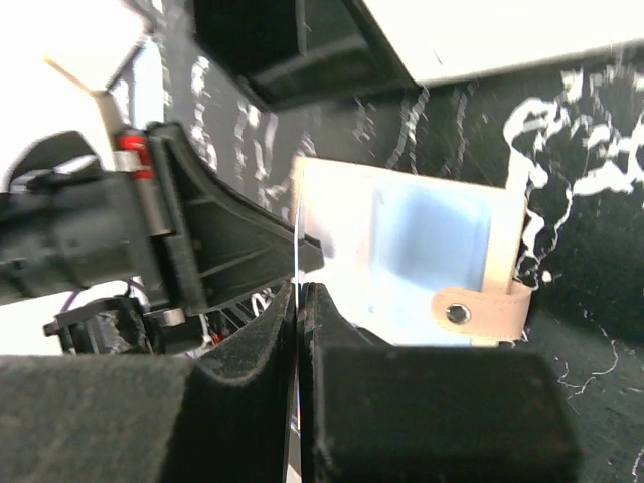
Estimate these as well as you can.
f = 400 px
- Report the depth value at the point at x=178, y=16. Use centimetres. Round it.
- 39 cm
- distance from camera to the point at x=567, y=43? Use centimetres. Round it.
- 12 cm
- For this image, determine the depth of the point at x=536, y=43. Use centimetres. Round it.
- 12 cm
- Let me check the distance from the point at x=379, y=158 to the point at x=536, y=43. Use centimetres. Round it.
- 11 cm
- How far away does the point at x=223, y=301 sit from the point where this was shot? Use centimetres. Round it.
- 22 cm
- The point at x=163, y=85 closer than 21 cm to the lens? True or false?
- false
